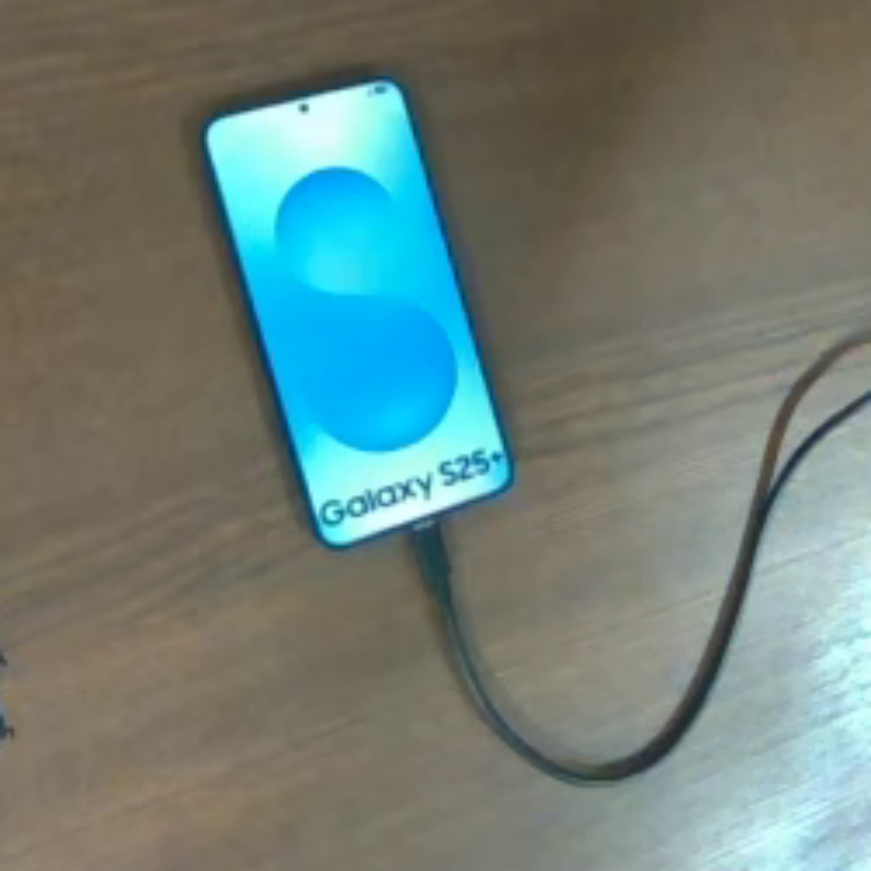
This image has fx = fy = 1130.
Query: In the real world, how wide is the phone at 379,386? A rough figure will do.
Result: 7 centimetres
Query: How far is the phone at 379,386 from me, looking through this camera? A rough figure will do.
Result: 40 centimetres
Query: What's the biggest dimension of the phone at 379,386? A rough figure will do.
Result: 16 centimetres
